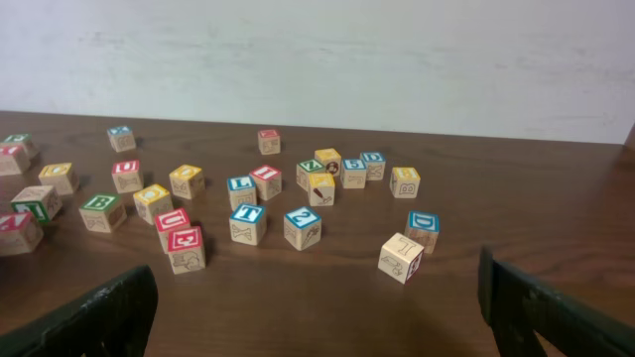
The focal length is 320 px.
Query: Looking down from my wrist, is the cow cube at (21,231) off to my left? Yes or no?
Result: Yes
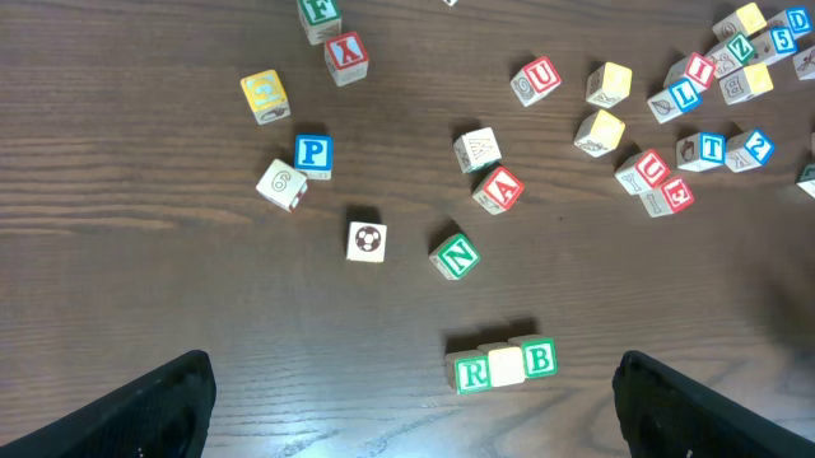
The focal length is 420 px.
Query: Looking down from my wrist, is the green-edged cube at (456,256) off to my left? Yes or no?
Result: No
